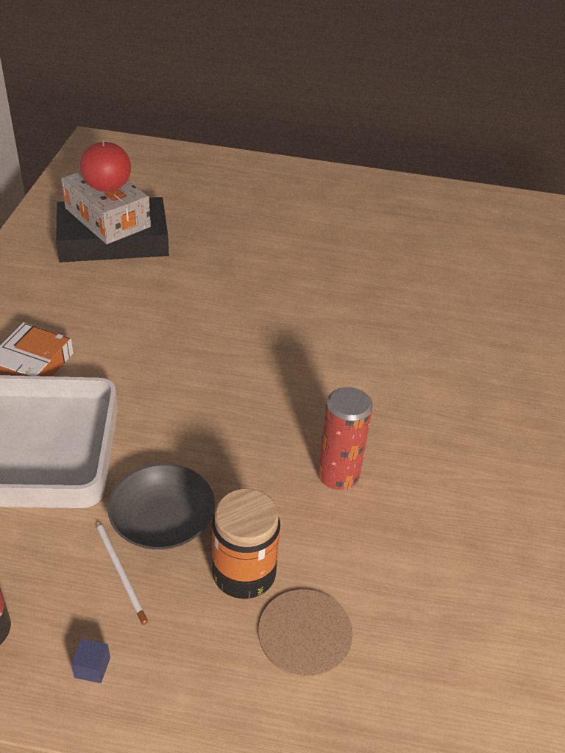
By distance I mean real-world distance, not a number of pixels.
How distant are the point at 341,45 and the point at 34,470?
136.73 inches

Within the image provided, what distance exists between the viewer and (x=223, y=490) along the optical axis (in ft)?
3.39

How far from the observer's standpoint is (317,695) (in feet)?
2.80

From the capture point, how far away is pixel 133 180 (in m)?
1.53

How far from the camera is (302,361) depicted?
120.6 cm

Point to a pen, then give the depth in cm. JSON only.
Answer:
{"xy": [122, 574], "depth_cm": 93.1}

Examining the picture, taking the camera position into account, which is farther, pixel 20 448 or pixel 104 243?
pixel 104 243

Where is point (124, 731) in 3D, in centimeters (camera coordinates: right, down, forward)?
(-15.2, 34.2, 81.6)

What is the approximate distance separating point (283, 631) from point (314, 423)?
30.8cm

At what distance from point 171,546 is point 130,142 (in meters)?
0.95

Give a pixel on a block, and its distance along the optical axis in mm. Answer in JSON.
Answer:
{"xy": [90, 661], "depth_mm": 835}

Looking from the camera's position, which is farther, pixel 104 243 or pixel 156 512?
pixel 104 243

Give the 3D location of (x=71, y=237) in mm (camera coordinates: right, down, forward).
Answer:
(-329, -216, 1320)

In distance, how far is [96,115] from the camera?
3.39 meters

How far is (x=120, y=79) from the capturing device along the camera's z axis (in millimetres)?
3636

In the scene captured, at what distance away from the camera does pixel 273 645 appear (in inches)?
34.82

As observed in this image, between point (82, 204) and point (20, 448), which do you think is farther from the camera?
point (82, 204)

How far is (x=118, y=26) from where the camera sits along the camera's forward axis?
13.240ft

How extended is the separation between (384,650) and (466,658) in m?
0.09
